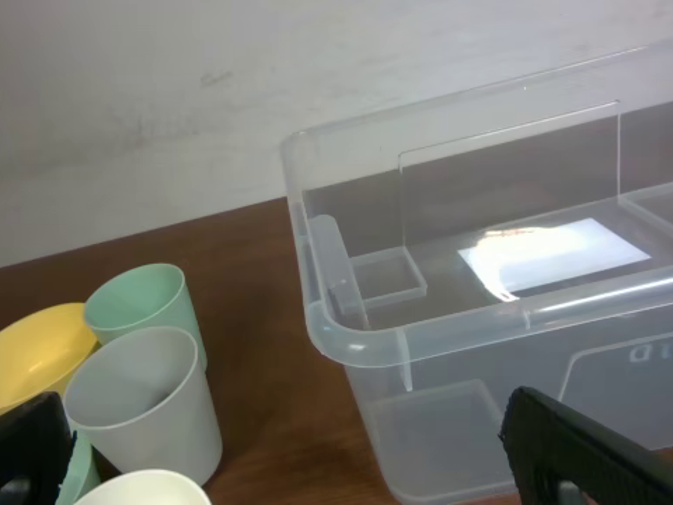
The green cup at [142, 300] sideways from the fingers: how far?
4.7 inches left, approximately.
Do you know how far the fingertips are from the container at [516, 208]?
15.6 inches from the fingertips.
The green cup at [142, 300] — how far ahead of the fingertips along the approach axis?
9.3 inches along the approach axis.
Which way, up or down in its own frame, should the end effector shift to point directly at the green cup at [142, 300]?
Move down.
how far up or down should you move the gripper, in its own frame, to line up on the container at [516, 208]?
Move the gripper 3.0 inches down.
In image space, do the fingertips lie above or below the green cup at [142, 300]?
The fingertips appear below the green cup at [142, 300] in the shot.
